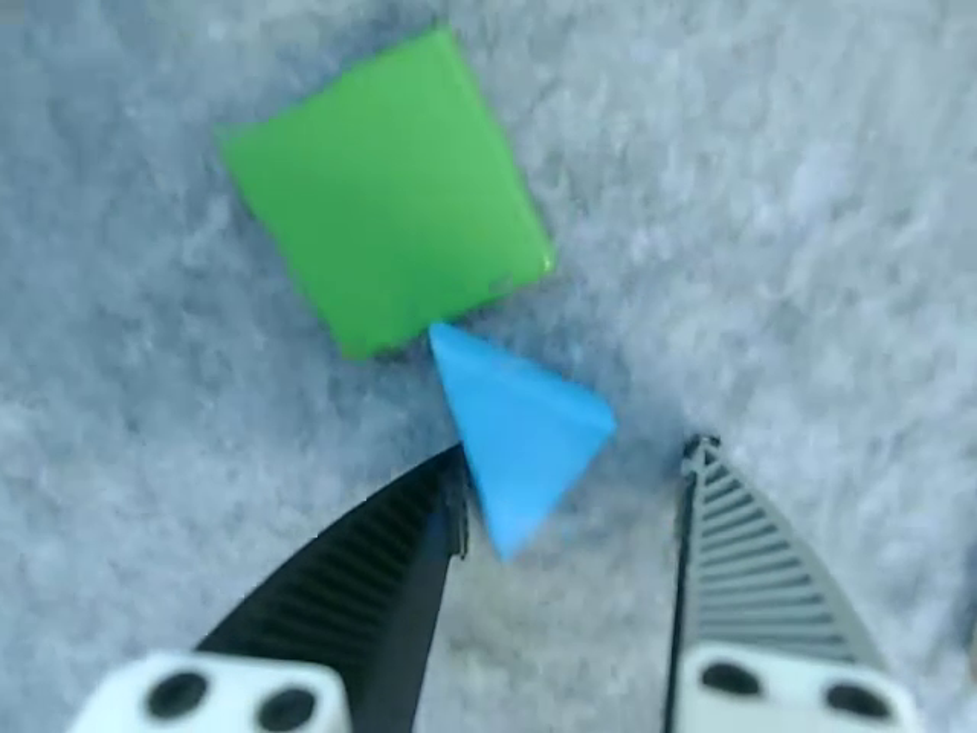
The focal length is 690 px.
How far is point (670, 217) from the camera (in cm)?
10.5
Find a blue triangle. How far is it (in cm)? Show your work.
Position in the image: (522, 431)
Edges: (463, 443), (603, 400)
Span in the image = sqrt((603 - 463)^2 + (443 - 400)^2) = 146 px
Physical span ≈ 2.4 cm
Distance from the camera = focal length * physical span / span in the image = 690 * 2.4 / 146 = 11.3 cm
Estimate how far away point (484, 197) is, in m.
0.10
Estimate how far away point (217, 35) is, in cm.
9.8
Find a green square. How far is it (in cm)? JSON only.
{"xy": [383, 190], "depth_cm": 9.5}
